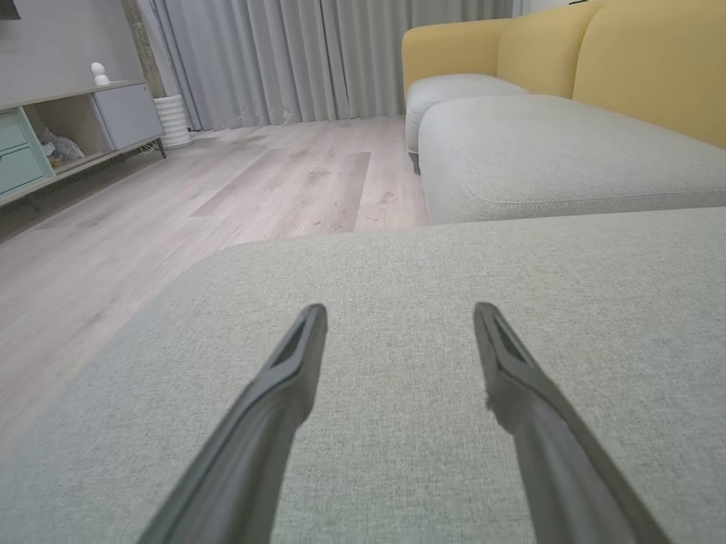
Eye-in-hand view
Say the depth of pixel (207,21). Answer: 3.225 metres
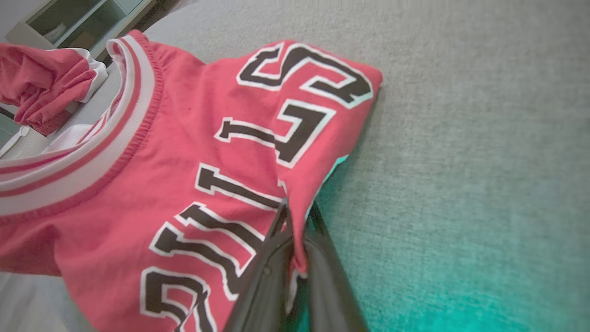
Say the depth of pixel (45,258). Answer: 0.126 metres
